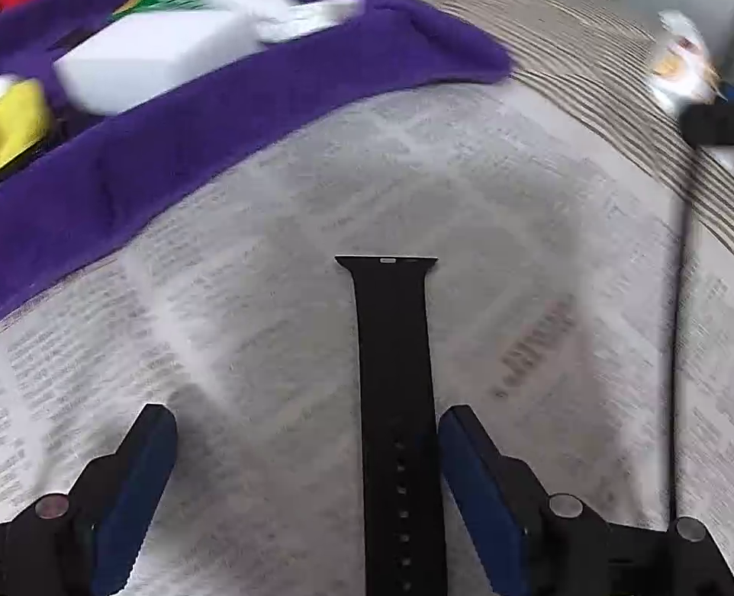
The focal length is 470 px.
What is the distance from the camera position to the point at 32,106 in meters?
0.135

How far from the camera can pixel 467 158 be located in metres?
0.179

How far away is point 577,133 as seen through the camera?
0.641 ft

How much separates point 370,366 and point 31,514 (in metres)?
0.094

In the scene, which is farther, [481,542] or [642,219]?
[642,219]

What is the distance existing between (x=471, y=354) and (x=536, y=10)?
291 millimetres

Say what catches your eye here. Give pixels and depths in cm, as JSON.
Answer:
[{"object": "newspaper", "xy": [237, 312], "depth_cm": 13.7}, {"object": "black watch strap", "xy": [401, 488], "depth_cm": 11.4}]

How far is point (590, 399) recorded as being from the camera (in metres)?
0.129

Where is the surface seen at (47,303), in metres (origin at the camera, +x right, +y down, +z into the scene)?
(-0.108, 0.002, 0.132)

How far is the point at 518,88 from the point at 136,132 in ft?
0.582

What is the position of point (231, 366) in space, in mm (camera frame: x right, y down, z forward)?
(-38, 20, 128)

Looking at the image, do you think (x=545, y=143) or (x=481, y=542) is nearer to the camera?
(x=481, y=542)

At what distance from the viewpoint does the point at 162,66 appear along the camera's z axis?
0.140 meters

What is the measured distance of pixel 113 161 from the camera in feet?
0.433

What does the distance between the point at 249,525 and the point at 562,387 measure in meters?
0.096

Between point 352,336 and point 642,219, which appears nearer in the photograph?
point 352,336

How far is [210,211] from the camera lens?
0.157 m

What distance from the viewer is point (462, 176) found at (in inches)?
6.84
